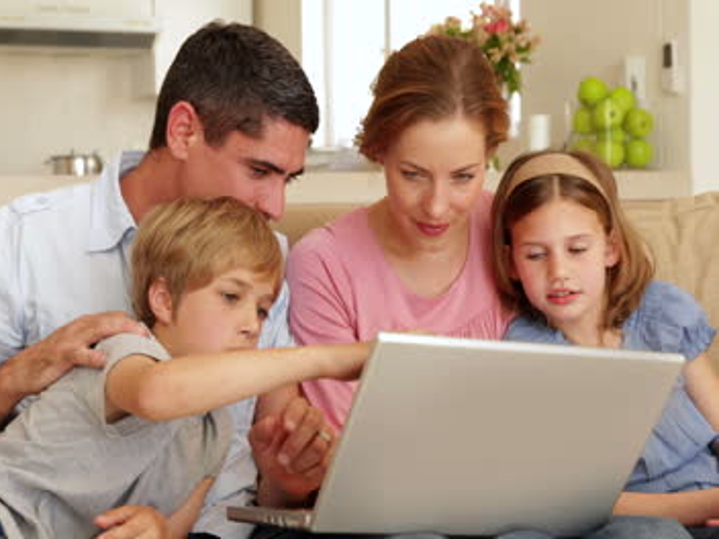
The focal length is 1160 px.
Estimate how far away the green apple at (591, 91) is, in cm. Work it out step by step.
Opposite edges: (577, 91), (609, 91)
Real span ~ 8.4 cm
Span in the image = 609 - 577 = 32 px
Distance = focal length * real span / span in the image = 1160 * 8.4 / 32 = 304.5 cm
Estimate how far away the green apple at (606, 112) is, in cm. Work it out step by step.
Opposite edges: (608, 97), (608, 130)
Real span ~ 8.4 cm
Span in the image = 130 - 97 = 33 px
Distance = focal length * real span / span in the image = 1160 * 8.4 / 33 = 295.3 cm
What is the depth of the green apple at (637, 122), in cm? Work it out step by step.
Opposite edges: (638, 107), (638, 138)
Real span ~ 7.9 cm
Span in the image = 138 - 107 = 31 px
Distance = focal length * real span / span in the image = 1160 * 7.9 / 31 = 295.6 cm
